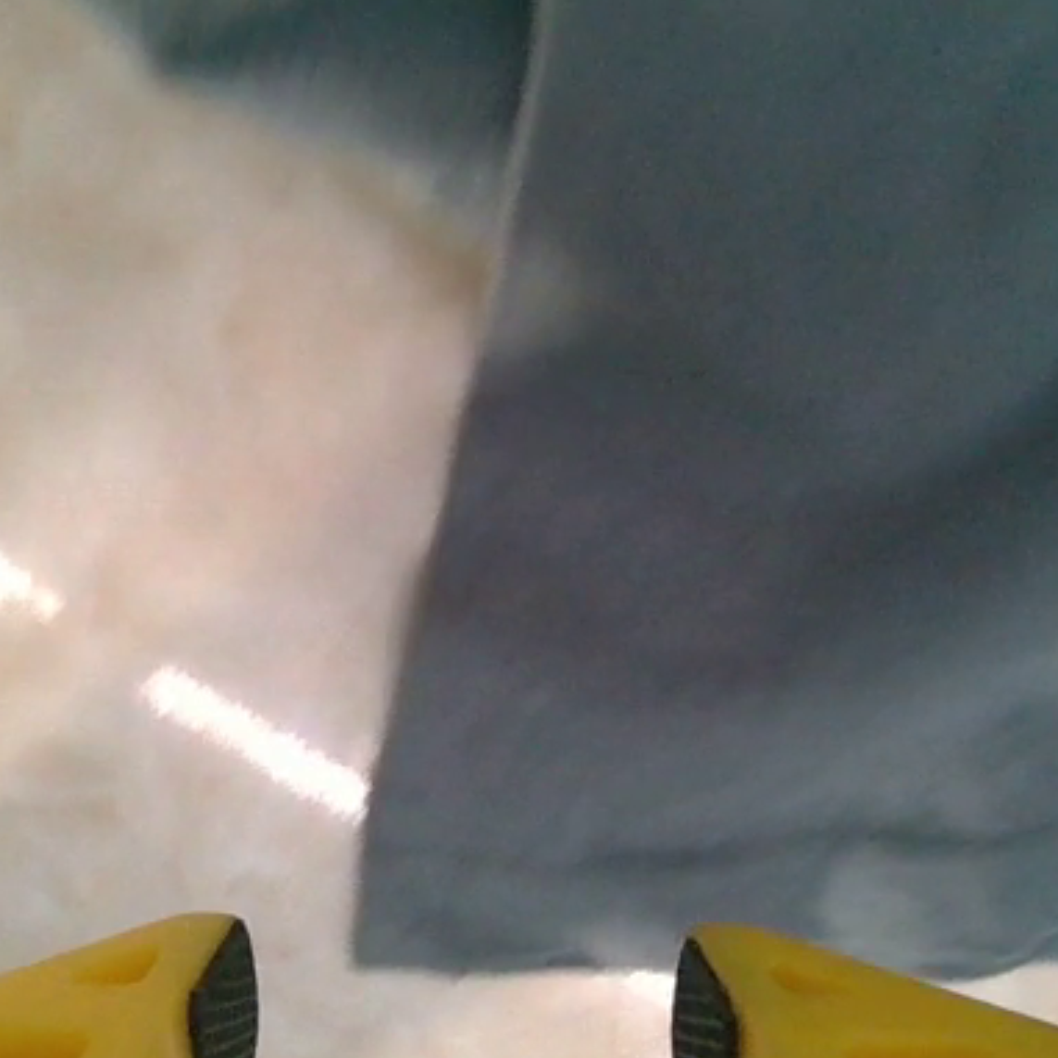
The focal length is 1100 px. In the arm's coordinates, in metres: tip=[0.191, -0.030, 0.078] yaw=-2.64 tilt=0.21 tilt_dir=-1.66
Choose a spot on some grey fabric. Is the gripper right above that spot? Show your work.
Grey fabric: at (892, 601)
Spot straight below the gripper: (409, 679)
Offset right in the image ≈ 0.071 m
Offset up in the image ≈ 0.011 m
Image right, in the arm's axes = (cos(yaw), sin(yaw)) = (cos(-2.64), sin(-2.64)) = (-0.877, -0.481)
Image up, in the arm's axes = (-sin(yaw), cos(yaw)) = (0.481, -0.877)
Move = offset right × image right + offset up × image up = 0.071 × (-0.877, -0.481) + 0.011 × (0.481, -0.877) = (-0.057, -0.044) m
Goal = tip + move = (0.191, -0.030) + (-0.057, -0.044) = (0.134, -0.074) m
Distance to move = √((-0.057)² + (-0.044)²) = 0.072 m
Lined up (within 0.02 m)? 0.072 ≥ 0.02, so no
